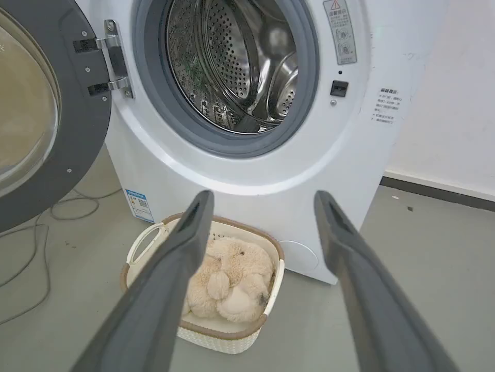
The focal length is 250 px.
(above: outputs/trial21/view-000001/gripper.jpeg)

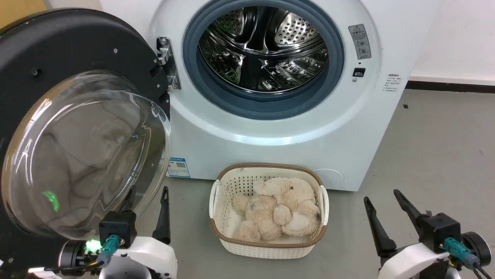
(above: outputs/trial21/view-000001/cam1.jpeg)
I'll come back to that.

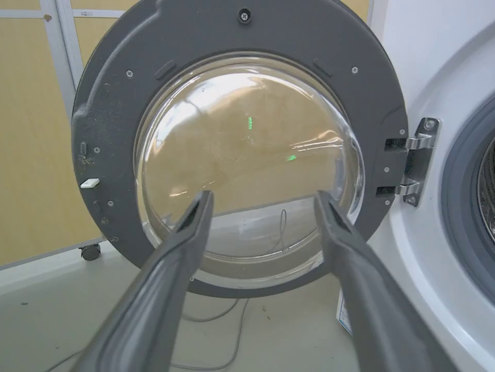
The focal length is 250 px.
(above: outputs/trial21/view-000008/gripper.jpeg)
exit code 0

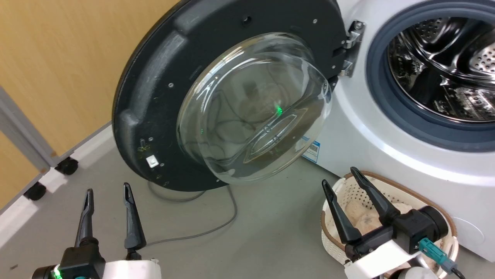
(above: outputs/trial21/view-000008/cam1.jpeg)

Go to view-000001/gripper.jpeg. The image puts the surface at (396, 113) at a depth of thirty-three centimetres.
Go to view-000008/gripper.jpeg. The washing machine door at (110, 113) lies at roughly thirty-one centimetres from the camera.
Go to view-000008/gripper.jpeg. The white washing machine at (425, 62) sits thirty-three centimetres from the camera.
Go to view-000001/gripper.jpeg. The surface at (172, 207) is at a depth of sixty-eight centimetres.
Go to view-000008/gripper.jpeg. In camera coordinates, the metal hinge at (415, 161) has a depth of thirty-eight centimetres.
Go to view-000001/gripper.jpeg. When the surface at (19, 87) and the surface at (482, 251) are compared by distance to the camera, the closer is the surface at (19, 87).
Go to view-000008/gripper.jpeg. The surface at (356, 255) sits seven centimetres from the camera.
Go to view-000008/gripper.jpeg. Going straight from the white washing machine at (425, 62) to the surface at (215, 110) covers thirty centimetres.
